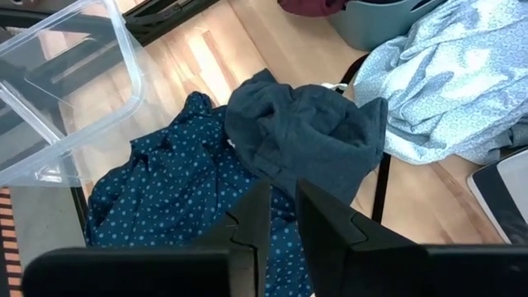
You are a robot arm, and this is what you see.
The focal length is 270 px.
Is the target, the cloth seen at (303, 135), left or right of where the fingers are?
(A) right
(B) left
(A)
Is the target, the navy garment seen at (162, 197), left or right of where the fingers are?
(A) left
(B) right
(A)
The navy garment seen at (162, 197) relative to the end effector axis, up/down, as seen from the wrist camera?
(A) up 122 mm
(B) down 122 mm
(B)
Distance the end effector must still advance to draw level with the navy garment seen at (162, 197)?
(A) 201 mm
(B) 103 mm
(A)
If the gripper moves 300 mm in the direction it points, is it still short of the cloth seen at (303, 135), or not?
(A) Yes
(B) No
(B)
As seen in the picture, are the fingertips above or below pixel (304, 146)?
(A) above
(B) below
(B)
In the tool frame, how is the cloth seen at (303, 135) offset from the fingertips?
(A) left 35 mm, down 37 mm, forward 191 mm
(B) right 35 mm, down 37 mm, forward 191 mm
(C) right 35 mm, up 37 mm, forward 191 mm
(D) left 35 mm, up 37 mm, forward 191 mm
(B)
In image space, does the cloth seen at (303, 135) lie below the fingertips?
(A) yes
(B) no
(B)
